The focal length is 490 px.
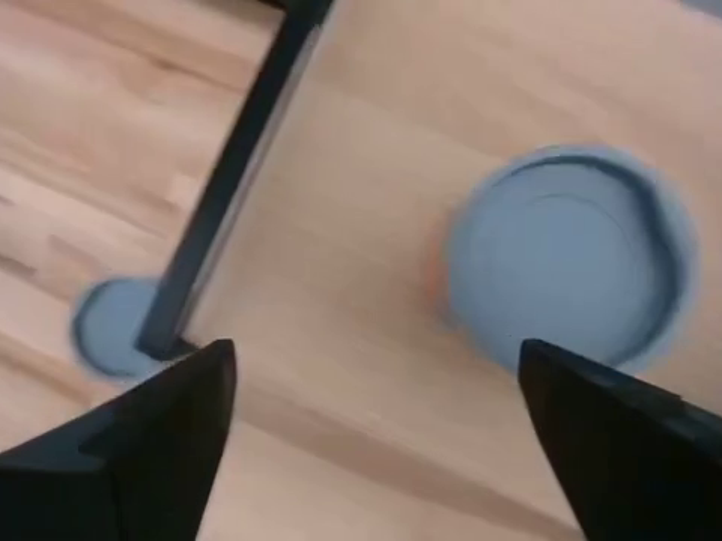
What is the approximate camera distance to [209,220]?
0.16 metres

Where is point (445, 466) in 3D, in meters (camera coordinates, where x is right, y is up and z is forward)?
(0.033, -0.076, 0.190)

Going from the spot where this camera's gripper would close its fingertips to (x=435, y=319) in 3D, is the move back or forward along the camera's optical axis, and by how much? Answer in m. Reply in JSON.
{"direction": "forward", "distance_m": 0.081}

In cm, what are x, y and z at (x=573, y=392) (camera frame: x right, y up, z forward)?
(3.8, -2.2, 8.8)

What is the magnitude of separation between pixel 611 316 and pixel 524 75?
9.6 cm

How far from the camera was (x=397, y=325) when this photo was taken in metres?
0.19

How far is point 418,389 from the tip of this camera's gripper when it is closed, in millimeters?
87

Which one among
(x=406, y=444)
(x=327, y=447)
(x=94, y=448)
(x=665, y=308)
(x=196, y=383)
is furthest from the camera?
(x=327, y=447)

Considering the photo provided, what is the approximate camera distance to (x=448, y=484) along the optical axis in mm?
335

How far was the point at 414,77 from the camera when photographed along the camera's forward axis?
0.634 feet

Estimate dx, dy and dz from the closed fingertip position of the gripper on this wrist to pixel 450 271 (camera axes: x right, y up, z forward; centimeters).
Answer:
(2.8, 1.9, 7.9)

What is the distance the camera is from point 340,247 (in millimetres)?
192

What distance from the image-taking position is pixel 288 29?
162 millimetres

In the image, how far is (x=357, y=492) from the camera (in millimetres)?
337

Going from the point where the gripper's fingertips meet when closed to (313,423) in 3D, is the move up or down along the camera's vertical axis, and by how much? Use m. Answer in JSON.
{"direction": "down", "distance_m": 0.087}

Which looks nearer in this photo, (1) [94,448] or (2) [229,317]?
(1) [94,448]

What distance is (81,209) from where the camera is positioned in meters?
0.35

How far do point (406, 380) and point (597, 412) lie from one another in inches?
4.40

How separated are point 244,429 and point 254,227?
19.9 centimetres

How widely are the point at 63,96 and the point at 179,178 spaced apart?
10.9 cm

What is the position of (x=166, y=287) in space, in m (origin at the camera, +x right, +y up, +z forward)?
(-0.065, -0.006, 0.160)

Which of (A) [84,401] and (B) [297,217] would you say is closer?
(B) [297,217]

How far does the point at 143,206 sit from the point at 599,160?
29.8cm

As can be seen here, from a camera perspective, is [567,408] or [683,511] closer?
[683,511]

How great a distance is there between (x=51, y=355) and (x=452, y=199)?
12.44 inches

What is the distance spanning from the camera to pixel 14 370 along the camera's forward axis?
0.35m

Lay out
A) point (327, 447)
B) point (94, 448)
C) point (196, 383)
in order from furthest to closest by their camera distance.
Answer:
point (327, 447) > point (196, 383) > point (94, 448)
